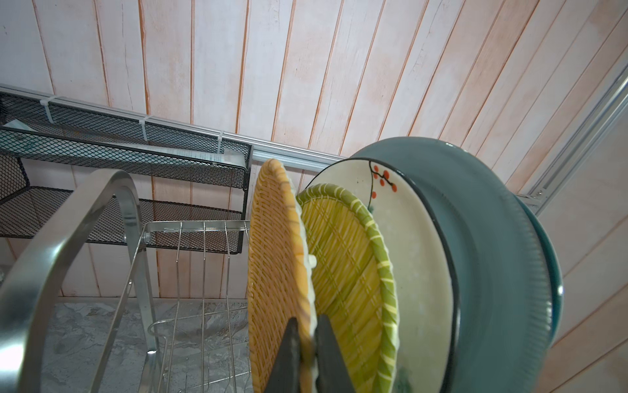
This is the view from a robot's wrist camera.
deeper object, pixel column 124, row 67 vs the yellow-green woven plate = Pixel column 124, row 67.
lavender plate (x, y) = Can't see any lavender plate.
